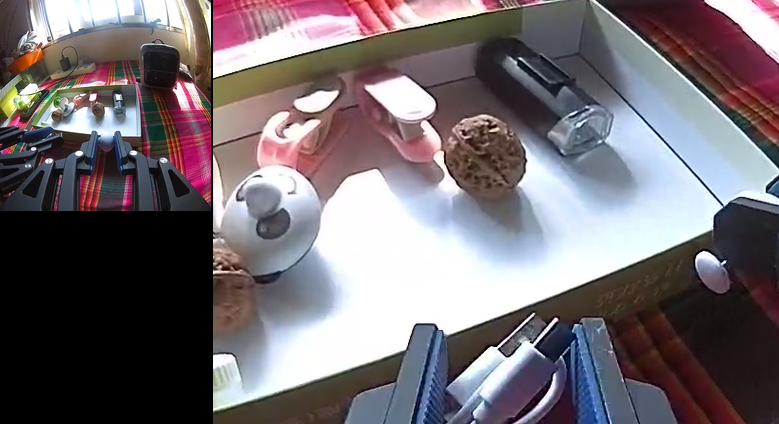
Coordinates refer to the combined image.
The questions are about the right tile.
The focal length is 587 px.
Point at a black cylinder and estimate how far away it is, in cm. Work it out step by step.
Location: (541, 94)
Edges: (522, 116), (563, 71)
Apparent span = sqrt((563 - 522)^2 + (116 - 71)^2) = 61 px
Real span: about 2.6 cm
Depth = focal length * real span / apparent span = 587 * 2.6 / 61 = 25.0 cm
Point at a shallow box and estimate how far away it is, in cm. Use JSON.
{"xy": [707, 152], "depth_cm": 23.2}
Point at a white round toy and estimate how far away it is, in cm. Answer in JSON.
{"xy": [273, 217], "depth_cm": 18.7}
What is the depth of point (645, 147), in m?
0.253
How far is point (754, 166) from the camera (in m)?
0.208
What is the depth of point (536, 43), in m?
0.283
